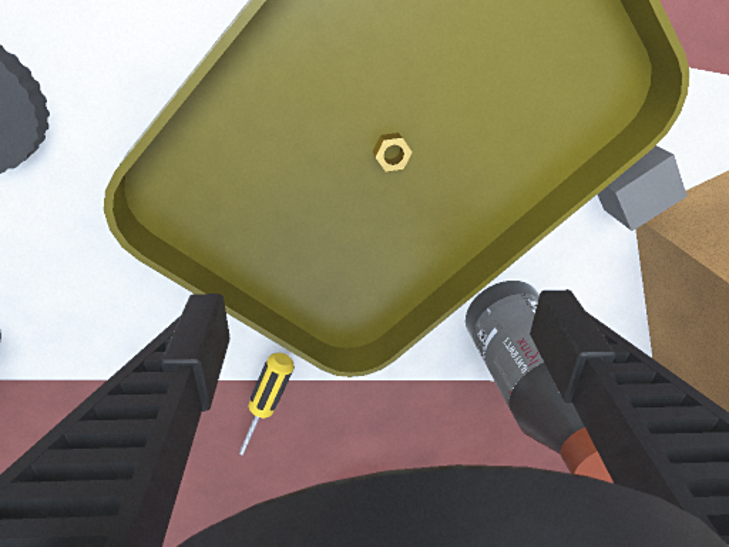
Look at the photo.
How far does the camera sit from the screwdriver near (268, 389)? 30.6 cm
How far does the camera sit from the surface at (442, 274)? 29.9 cm
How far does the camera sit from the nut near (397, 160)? 24.9 cm
